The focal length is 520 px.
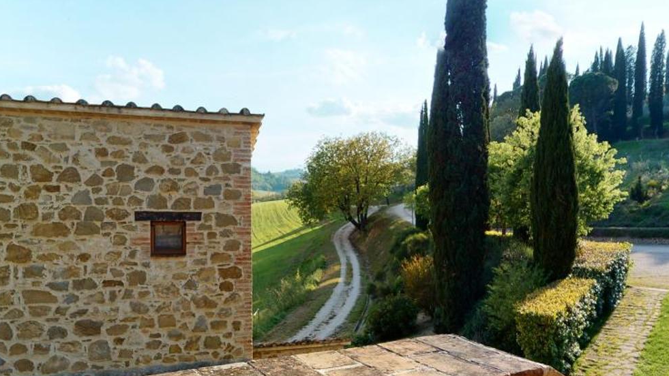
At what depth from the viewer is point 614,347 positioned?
9.69m

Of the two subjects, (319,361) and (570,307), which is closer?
(319,361)

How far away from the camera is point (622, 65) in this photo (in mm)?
47004

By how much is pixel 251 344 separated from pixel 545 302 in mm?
5706

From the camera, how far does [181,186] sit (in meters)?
6.80

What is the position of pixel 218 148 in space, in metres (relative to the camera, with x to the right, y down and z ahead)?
(-1.51, -0.49, 6.93)

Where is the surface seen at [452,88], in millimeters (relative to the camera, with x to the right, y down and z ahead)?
(3452, -2803, 15102)

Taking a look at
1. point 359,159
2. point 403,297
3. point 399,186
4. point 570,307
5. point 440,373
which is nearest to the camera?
point 440,373

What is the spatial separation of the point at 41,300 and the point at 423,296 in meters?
11.0

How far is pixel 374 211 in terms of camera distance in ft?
121

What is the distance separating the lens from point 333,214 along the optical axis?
114ft

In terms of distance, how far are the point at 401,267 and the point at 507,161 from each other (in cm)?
521

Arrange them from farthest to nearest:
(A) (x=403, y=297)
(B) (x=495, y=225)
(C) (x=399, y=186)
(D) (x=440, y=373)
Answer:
(C) (x=399, y=186) > (B) (x=495, y=225) > (A) (x=403, y=297) > (D) (x=440, y=373)

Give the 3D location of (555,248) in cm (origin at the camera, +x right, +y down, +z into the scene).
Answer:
(537, 150, 1221)

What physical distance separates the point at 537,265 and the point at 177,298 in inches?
357

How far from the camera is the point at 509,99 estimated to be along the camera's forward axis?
44.4 m

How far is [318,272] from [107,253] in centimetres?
1755

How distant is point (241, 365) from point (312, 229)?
39704 mm

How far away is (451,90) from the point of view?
49.5ft

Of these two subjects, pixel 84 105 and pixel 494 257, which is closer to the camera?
pixel 84 105

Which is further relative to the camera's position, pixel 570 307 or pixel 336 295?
pixel 336 295

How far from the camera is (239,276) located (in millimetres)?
7015

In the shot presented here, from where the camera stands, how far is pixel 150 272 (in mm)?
6675
